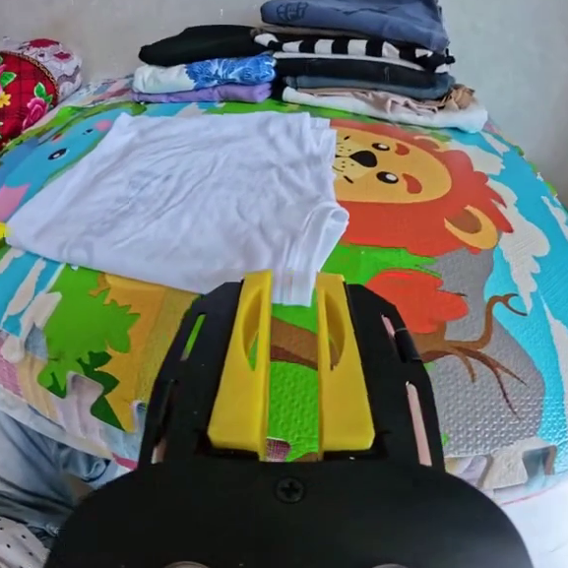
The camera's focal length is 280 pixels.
Is the spot at pixel [371, 279] in excess of 6 inches from the lens? Write 1 for yes and 0 for no.
1
quick check: the spot at pixel [202, 95] or the spot at pixel [89, 218] closer to cam?
The nearer one is the spot at pixel [89, 218].
How far off is the spot at pixel [293, 274] from whoever took this picture (inches)?
About 13.2 inches from the camera.
Depth estimate for the spot at pixel [393, 218], please. Give it in inches.
That's 16.3 inches.
What depth does the camera see the spot at pixel [98, 413] at (inches)?
It's roughly 9.9 inches from the lens.
What's the z-distance of the spot at pixel [58, 268] from the camera (inches)?
I'd estimate 13.7 inches.
